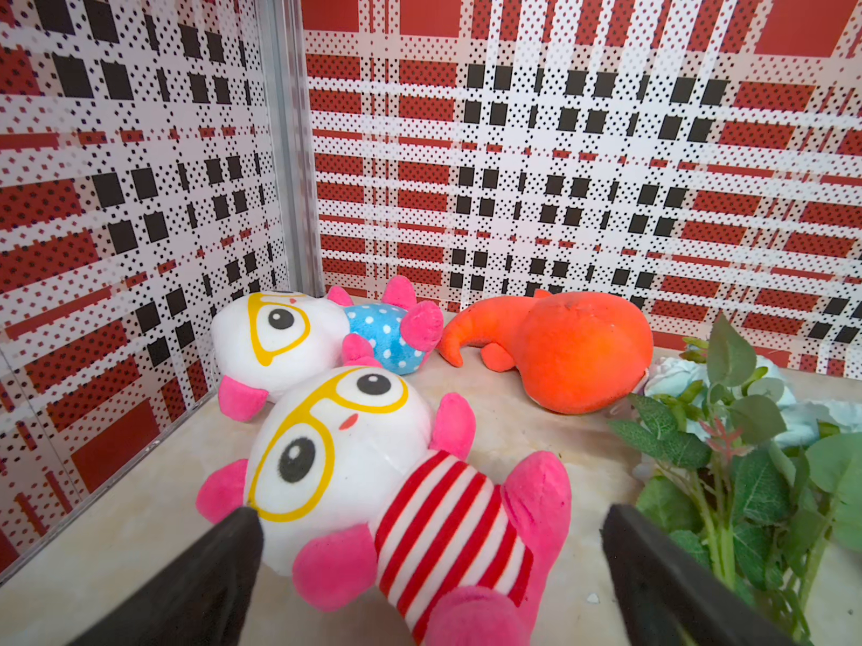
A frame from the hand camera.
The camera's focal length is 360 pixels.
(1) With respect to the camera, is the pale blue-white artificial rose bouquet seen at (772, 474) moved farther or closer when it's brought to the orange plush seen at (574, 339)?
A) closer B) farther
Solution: B
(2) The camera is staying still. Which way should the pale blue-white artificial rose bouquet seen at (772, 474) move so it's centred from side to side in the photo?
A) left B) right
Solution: A
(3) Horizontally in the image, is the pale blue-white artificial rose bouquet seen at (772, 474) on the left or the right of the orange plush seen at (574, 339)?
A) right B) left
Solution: A
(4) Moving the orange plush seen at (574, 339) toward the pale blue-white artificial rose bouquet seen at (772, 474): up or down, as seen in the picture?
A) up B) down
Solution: B
